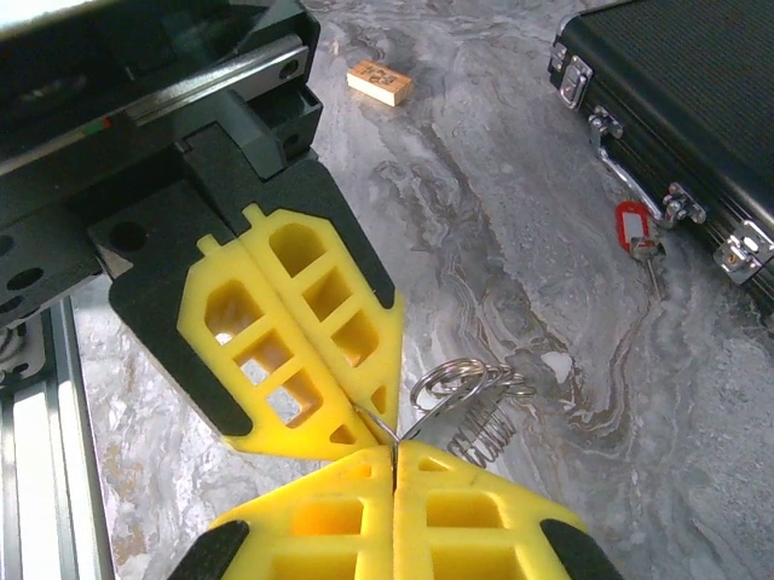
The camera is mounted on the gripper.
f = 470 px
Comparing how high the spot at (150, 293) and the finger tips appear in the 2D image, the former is higher.
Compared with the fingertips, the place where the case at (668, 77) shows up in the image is higher.
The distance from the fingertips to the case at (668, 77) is 37.9 cm.
